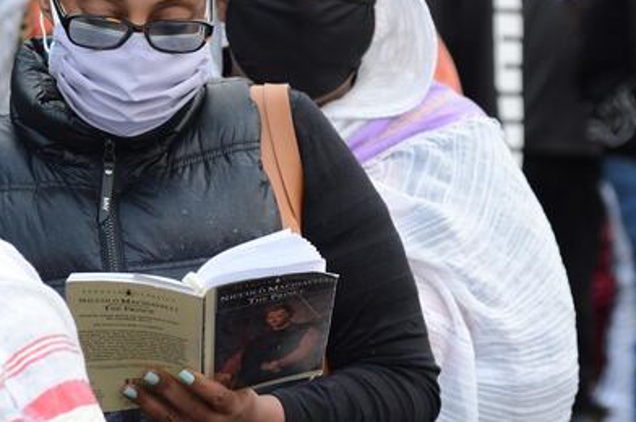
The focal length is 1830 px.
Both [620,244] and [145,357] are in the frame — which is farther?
[620,244]

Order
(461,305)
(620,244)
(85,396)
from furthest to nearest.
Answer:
(620,244)
(461,305)
(85,396)

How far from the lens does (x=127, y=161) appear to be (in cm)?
263

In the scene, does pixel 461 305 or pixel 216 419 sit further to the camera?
pixel 461 305

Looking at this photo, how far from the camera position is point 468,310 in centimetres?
334

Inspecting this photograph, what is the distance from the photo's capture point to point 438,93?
11.6 feet

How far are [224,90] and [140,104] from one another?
0.17 m

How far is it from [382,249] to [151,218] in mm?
352

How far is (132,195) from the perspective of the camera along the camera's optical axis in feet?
8.50

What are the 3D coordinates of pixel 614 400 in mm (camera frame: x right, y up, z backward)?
(1115, -712, -6909)

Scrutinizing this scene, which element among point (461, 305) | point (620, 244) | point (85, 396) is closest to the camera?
point (85, 396)

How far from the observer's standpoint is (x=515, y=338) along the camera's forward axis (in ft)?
11.1

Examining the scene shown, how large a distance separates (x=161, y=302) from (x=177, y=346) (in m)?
0.08

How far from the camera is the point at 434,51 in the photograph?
3484mm

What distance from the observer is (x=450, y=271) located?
3.32 metres

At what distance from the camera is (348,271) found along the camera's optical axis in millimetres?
2666

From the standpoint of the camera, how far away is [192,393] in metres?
2.43

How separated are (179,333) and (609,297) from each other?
575cm

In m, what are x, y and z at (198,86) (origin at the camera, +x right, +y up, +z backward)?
(-0.17, 0.18, -2.69)

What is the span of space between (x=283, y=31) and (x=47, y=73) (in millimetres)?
743

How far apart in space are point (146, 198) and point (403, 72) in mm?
1042

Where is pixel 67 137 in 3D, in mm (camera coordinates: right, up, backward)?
(-357, 105, -2612)

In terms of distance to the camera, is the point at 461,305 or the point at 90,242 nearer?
the point at 90,242
